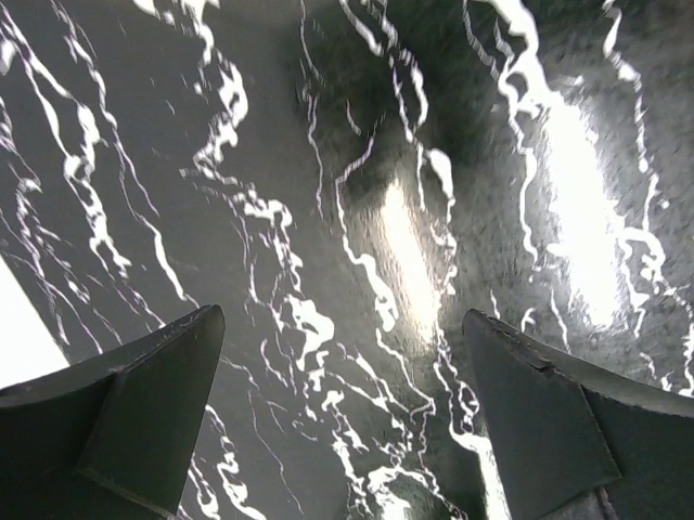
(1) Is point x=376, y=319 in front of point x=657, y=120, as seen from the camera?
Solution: no
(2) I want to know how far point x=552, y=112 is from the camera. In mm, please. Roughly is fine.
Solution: about 205 mm
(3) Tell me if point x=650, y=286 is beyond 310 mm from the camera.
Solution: no
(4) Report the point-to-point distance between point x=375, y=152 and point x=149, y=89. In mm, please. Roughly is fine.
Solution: about 142 mm
